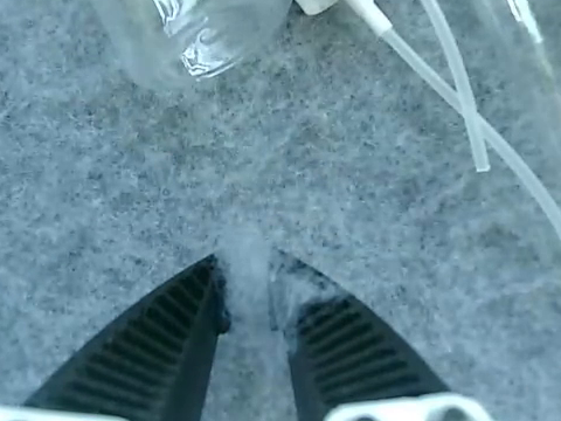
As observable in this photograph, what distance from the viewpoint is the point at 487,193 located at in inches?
5.29

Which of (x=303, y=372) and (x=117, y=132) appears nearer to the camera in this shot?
(x=303, y=372)

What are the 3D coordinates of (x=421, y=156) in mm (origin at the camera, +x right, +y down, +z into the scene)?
(35, -14, 135)

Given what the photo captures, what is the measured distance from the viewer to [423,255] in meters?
0.134

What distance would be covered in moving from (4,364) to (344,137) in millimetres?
106

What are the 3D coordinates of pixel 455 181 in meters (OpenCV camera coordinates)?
(0.043, -0.007, 0.135)

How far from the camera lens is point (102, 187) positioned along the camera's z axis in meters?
0.137

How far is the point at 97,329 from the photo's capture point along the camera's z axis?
0.136 metres

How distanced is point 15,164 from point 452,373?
0.124 m

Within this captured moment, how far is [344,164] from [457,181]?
28 millimetres

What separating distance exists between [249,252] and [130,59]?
0.199 ft

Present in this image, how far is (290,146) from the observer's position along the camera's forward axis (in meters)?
0.136

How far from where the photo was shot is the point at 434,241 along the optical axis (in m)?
0.134

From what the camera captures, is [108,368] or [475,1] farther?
[475,1]

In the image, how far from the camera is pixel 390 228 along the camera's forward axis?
0.441 ft

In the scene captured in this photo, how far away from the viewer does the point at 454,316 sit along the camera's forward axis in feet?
0.437

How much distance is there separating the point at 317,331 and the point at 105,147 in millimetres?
74

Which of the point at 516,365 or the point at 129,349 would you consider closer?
the point at 129,349

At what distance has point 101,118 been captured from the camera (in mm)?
138

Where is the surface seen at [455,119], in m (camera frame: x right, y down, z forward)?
(0.044, -0.023, 0.135)
